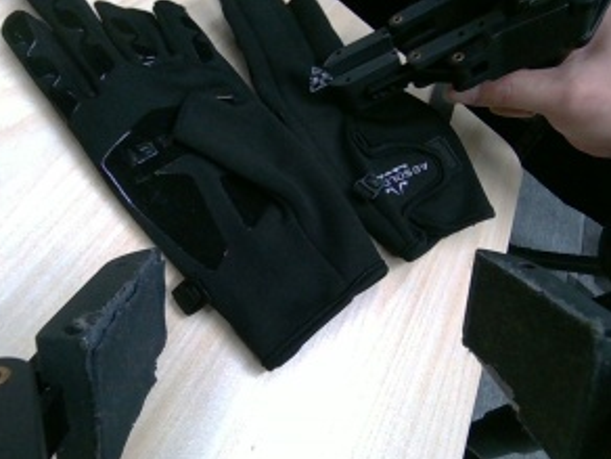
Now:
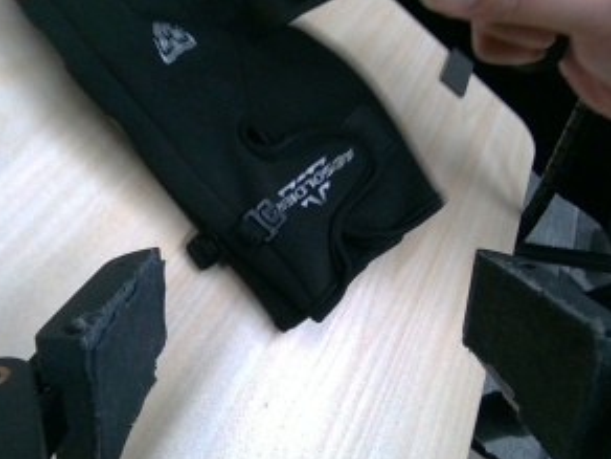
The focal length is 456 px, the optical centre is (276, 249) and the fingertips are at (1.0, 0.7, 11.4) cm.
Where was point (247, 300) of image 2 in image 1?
[233, 344]
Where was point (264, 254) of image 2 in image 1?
[247, 299]
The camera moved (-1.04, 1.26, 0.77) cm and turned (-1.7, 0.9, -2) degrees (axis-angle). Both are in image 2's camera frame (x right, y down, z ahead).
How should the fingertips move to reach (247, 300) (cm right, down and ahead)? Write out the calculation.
In image 1: (233, 344)
Lens distortion: small
With the camera's turn undone = (233, 344) rotated by (1.7, -0.9, 2) degrees = (223, 328)
Shift in y = 328 - 300 = 28 px
Pixels from centre = 328 - 249 = 79 px
Depth = (focal length · move down - pixels from centre · move ahead) / shift = (456 · 1.26 - 79 · 0.77) / 28 = (574.56 - 60.83) / 28 = 513.73 / 28 = 18.3 cm
Right of the camera = (x - centre x) · depth / focal length = (247 - 276) · 18.3 / 456 = -1.2 cm
Down from the camera = (y - centre y) · depth / focal length = (300 - 249) · 18.3 / 456 = 2.0 cm
From the fingertips = (right, down, depth) - fingertips = (-1.2, 2.0, 18.3) - (1.0, 0.7, 11.4) = (-2.2, 1.3, 6.9) cm
Is that point where the fingertips would close? no
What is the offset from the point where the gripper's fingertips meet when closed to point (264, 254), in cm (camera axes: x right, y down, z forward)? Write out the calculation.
In image 1: (247, 299)
Lens distortion: small
With the camera's turn undone = (247, 299) rotated by (1.7, -0.9, 2) degrees = (238, 284)
Shift in y = 284 - 254 = 30 px
Pixels from centre = 284 - 249 = 35 px
Depth = (focal length · move down - pixels from centre · move ahead) / shift = (456 · 1.26 - 35 · 0.77) / 30 = (574.56 - 26.95) / 30 = 547.61 / 30 = 18.3 cm
Right of the camera = (x - centre x) · depth / focal length = (264 - 276) · 18.3 / 456 = -0.5 cm
Down from the camera = (y - centre y) · depth / focal length = (254 - 249) · 18.3 / 456 = 0.2 cm
From the fingertips = (right, down, depth) - fingertips = (-0.5, 0.2, 18.3) - (1.0, 0.7, 11.4) = (-1.5, -0.5, 6.9) cm
Is that point where the fingertips would close? no
